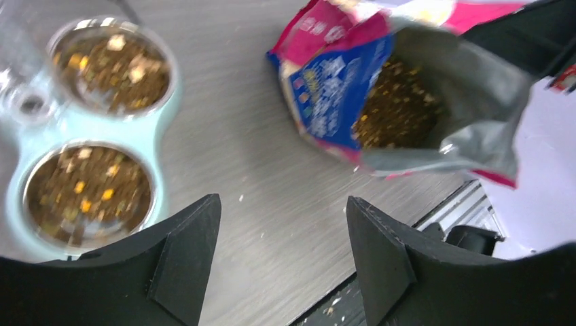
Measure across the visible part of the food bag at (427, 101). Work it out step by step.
True size: about 28.5 cm
Endpoints: (278, 70), (519, 121)
Size in the image = sqrt((519 - 278)^2 + (121 - 70)^2) = 246 px
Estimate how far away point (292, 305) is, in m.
0.42
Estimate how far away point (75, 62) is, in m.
0.35
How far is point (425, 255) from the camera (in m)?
0.07
